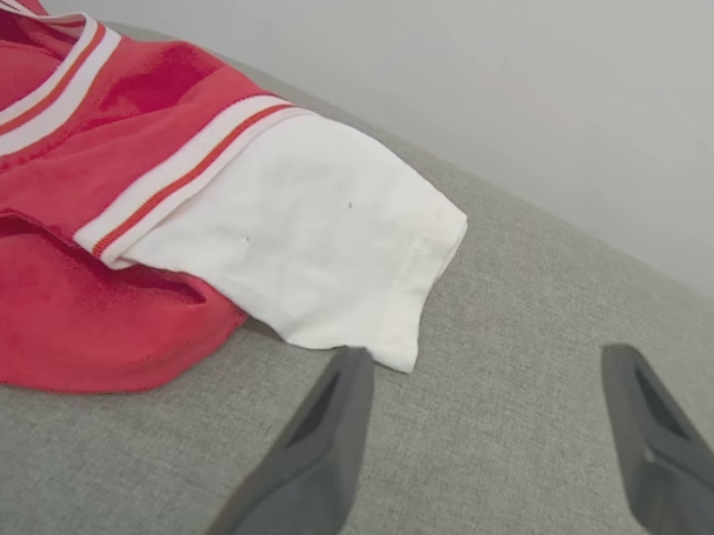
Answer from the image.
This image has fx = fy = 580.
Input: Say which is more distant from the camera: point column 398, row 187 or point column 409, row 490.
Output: Point column 398, row 187
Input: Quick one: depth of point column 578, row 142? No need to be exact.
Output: 0.59 meters
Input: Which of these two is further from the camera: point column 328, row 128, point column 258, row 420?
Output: Point column 328, row 128
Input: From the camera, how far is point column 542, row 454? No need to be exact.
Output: 0.23 meters
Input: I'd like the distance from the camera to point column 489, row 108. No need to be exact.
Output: 0.59 meters
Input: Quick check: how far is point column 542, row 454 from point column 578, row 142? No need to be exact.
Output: 0.44 meters
